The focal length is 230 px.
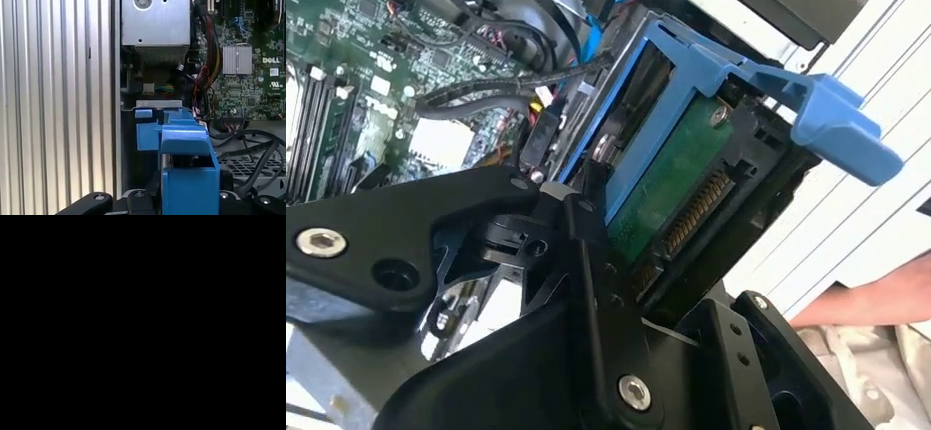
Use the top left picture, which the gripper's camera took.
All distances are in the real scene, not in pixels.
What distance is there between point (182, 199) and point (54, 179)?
0.345 meters

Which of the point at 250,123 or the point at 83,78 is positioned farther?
the point at 83,78

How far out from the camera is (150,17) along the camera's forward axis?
213 millimetres

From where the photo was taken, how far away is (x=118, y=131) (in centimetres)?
21.5

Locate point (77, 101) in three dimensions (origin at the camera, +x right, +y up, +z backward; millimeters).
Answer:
(-106, 10, -387)

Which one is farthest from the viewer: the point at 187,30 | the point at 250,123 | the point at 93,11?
the point at 93,11

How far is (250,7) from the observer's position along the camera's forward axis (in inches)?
13.50

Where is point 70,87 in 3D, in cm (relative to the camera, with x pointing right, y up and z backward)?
(-11.6, 3.2, -38.7)

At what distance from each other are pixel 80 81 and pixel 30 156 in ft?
0.488

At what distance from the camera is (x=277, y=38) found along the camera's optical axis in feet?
1.123

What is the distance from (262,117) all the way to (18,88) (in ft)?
1.286

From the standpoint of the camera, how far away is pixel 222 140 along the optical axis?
0.362 m

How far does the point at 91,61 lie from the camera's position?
386mm

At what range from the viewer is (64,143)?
1.280 ft

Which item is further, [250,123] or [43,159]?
[43,159]

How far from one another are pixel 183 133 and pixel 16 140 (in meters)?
0.369

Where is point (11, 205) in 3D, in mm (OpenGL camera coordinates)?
(-216, -161, -396)

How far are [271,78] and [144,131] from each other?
240 mm

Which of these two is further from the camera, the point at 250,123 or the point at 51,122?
the point at 51,122

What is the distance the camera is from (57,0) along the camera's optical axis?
38.5 centimetres

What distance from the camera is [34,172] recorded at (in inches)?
15.44

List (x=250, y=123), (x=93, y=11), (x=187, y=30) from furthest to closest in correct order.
1. (x=93, y=11)
2. (x=250, y=123)
3. (x=187, y=30)

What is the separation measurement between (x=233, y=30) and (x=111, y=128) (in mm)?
244
